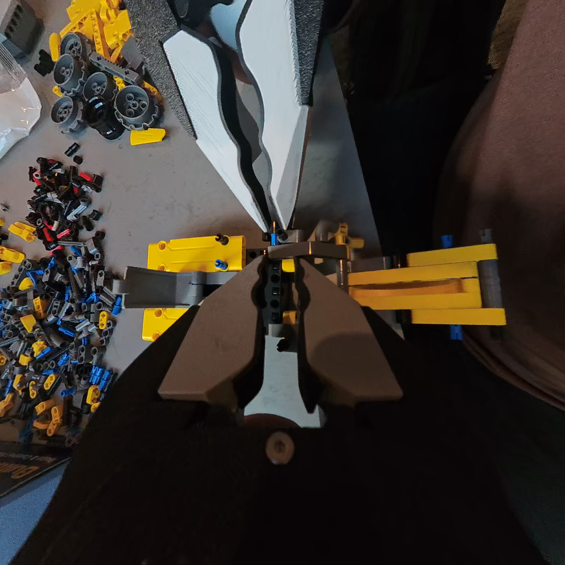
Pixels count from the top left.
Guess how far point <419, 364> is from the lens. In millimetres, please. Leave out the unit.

72

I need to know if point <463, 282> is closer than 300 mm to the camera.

Yes.

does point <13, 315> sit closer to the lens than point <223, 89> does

No.

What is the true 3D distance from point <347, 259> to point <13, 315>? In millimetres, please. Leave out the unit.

294

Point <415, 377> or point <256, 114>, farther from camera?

point <256, 114>

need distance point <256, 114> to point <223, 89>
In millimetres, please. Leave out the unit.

94

